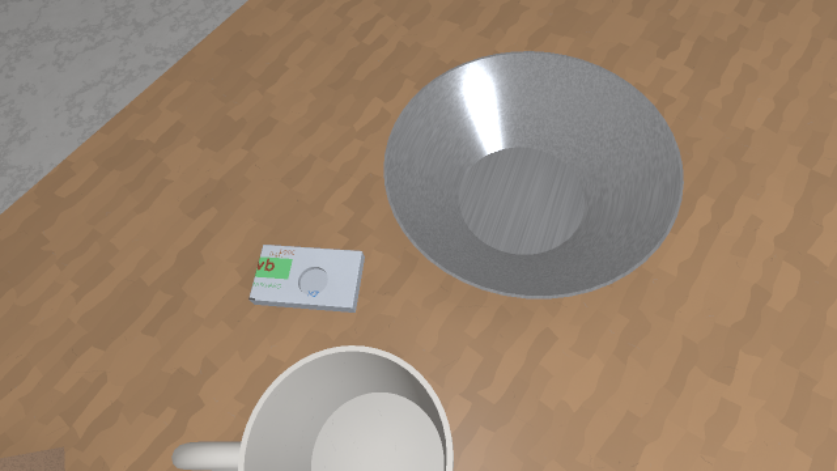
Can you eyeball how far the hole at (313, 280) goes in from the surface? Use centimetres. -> 0.3
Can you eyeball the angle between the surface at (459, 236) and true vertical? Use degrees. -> 46
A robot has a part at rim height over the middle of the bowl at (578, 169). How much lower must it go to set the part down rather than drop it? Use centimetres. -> 4.2
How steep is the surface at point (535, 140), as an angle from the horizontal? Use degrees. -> 43
